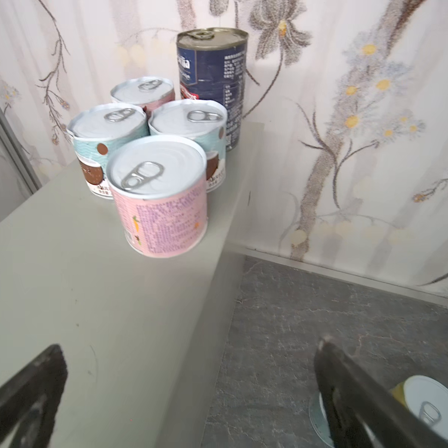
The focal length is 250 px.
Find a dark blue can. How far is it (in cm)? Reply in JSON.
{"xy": [211, 49], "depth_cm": 23.2}
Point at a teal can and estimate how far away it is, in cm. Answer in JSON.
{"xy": [191, 118], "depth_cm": 23.5}
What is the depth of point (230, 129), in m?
0.288
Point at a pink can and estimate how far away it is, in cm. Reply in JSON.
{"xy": [156, 168], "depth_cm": 18.7}
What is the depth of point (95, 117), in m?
0.253
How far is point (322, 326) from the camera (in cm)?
50.6
